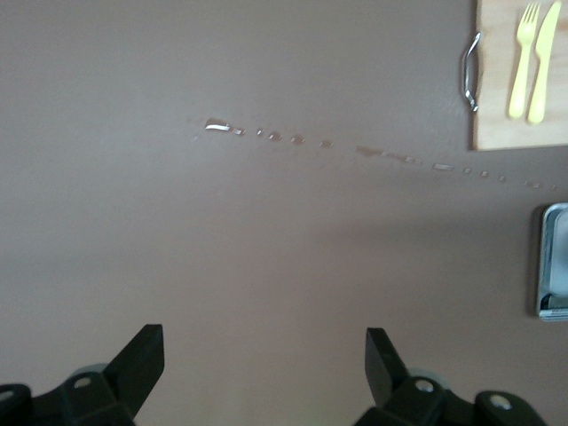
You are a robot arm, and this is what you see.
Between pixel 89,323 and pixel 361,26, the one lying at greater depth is pixel 89,323.
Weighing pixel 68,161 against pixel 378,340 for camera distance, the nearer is pixel 378,340.
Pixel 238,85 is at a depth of 54.0 cm.
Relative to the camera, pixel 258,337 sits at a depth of 62.1 cm.
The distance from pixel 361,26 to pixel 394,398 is 55.0 cm.
